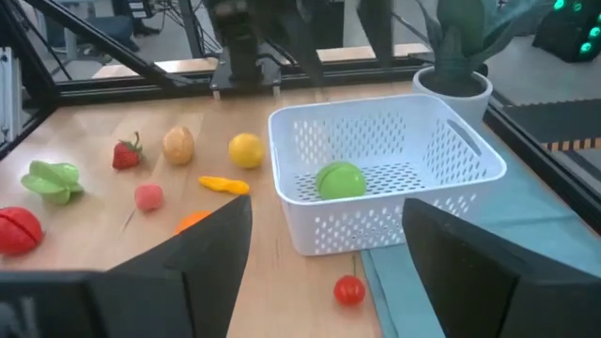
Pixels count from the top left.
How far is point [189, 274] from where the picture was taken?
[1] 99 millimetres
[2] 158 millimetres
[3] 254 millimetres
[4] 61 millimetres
[4]
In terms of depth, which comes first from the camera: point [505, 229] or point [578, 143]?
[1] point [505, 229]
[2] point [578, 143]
[1]
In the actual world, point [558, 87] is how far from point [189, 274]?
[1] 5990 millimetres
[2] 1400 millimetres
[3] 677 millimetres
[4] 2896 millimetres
[4]
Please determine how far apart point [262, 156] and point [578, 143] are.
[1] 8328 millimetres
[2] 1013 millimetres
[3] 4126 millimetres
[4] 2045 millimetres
[4]
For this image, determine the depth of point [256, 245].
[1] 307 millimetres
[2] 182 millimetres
[1]
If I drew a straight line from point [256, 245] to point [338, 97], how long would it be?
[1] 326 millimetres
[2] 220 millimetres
[1]
